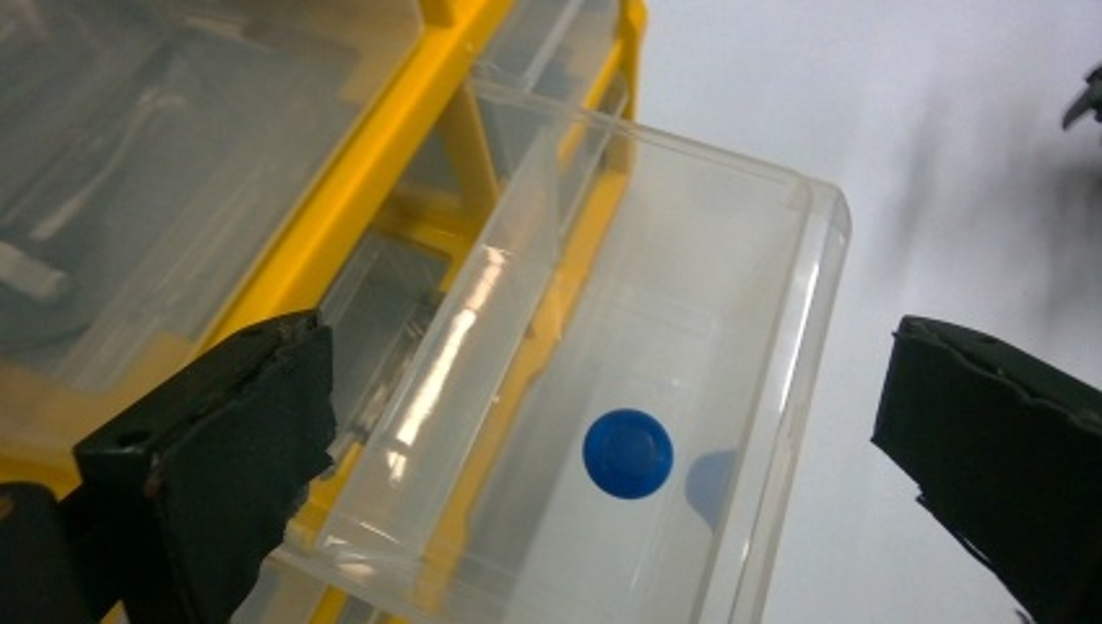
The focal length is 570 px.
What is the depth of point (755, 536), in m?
0.11
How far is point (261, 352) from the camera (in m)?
0.08
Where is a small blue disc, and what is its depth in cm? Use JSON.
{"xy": [630, 448], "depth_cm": 17.7}
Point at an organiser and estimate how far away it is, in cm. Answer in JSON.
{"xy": [710, 305], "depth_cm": 19.1}
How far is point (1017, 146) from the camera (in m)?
0.37
